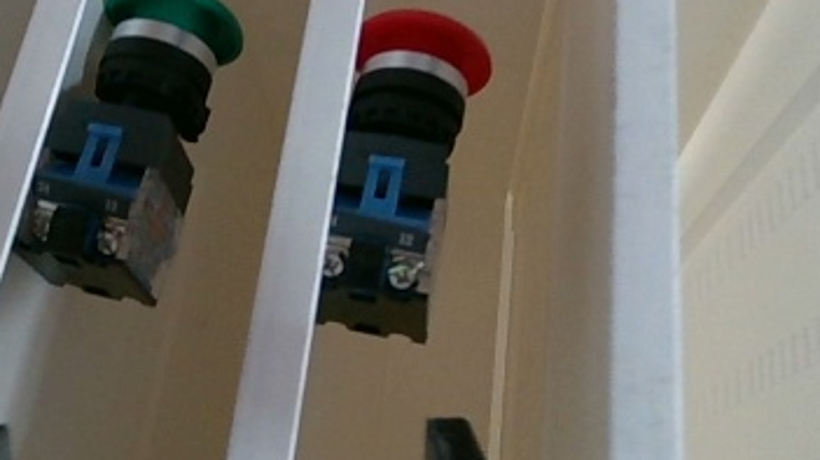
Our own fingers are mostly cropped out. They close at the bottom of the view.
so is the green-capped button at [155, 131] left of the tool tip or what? Yep
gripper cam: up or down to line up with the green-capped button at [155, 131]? up
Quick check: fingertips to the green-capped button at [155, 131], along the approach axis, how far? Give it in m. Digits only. 0.050
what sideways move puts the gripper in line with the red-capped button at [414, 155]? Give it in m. right 0.042
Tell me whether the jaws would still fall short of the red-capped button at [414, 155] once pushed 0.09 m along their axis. Nope
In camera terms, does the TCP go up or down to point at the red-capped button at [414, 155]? up
